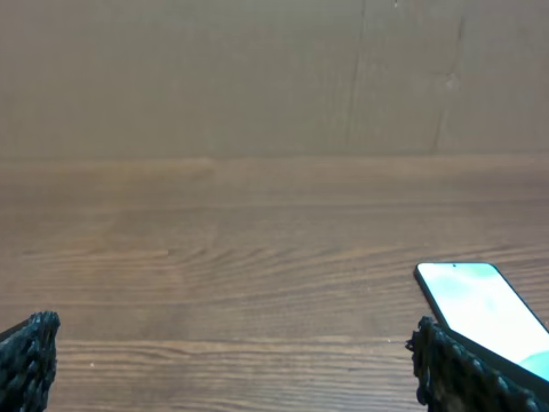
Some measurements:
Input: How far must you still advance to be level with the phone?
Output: 0.173 meters
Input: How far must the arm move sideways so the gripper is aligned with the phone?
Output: 0.201 meters right
